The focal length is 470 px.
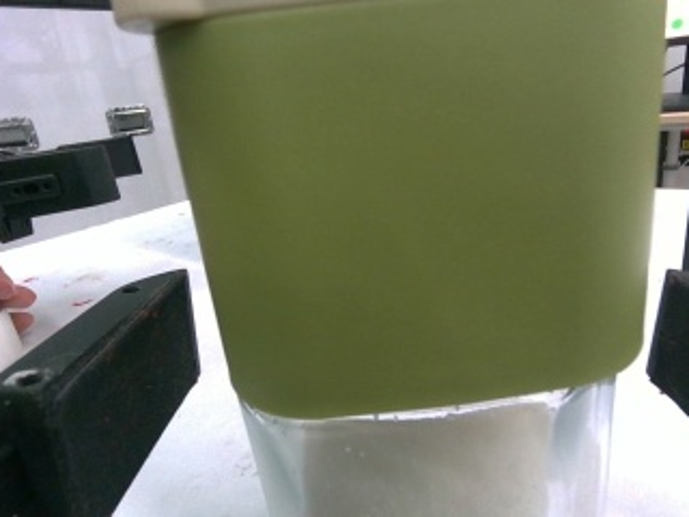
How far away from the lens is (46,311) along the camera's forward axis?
31.2cm

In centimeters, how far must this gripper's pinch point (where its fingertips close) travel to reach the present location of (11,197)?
17.0

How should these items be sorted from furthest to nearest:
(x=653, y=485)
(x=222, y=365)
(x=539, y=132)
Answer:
(x=222, y=365)
(x=653, y=485)
(x=539, y=132)

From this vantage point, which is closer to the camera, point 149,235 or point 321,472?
point 321,472

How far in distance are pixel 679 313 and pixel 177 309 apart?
0.303ft

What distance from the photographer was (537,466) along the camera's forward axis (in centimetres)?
6.2

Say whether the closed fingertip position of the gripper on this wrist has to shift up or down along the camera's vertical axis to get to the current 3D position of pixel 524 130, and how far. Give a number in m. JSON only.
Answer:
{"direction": "up", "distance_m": 0.019}

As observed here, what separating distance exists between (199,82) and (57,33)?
77.57 inches

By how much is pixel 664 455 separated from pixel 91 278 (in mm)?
368

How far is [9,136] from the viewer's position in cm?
154.5

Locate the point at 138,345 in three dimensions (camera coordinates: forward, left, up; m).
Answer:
(0.078, 0.033, -0.014)

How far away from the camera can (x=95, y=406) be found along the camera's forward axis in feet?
0.217

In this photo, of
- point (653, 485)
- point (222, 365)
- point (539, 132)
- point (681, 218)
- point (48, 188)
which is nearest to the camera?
point (539, 132)

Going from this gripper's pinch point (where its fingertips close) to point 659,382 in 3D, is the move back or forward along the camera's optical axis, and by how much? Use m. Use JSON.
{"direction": "back", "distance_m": 0.027}

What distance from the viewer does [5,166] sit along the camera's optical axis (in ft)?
0.642

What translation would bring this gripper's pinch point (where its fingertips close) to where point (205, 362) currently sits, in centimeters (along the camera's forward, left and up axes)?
(11.3, 8.2, -4.3)

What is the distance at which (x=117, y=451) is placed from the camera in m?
0.071

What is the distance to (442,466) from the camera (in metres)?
0.061

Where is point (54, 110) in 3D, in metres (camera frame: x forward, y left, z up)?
(1.626, 0.963, 0.494)

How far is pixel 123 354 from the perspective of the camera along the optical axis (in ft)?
0.239

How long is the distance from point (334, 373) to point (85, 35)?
200.5 centimetres

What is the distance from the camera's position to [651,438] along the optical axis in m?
0.138

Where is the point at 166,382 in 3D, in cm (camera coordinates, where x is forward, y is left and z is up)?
(8.7, 3.2, -2.2)

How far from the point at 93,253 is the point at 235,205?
0.434 metres

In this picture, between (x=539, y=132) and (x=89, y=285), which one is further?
(x=89, y=285)

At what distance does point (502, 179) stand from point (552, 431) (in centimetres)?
3.6

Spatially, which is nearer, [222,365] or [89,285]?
[222,365]
